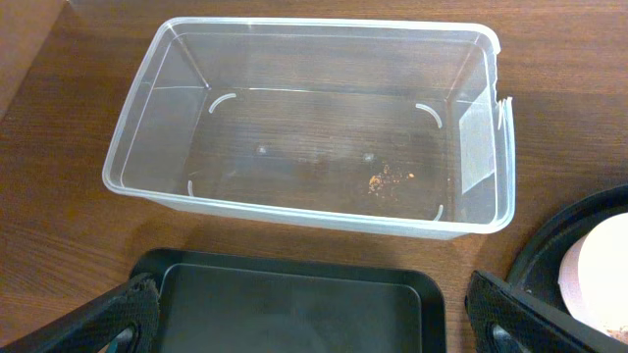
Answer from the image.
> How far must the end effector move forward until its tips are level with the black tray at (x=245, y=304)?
Still 14.5 cm.
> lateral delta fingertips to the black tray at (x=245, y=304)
Around 6.5 cm to the left.
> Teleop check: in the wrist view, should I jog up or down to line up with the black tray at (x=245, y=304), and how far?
Approximately 16.7 cm down.
